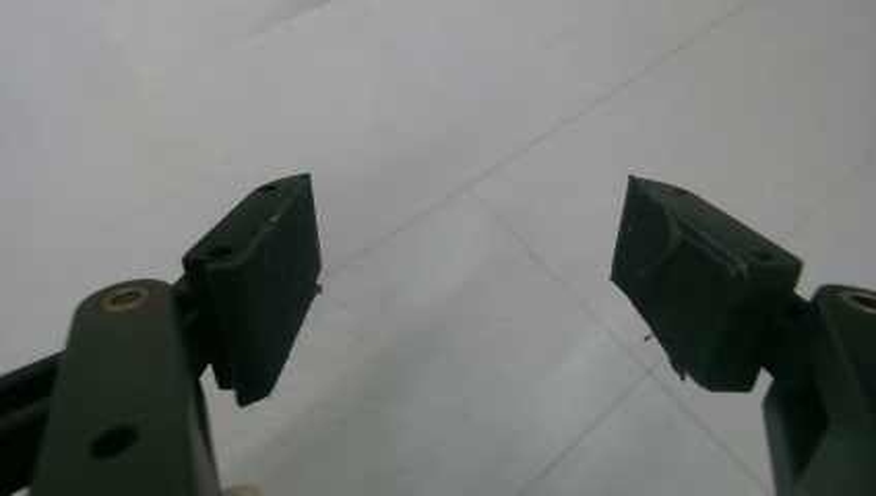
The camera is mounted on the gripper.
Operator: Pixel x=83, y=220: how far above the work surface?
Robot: 0.0 inches.
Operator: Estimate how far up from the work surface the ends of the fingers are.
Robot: 2.1 inches.
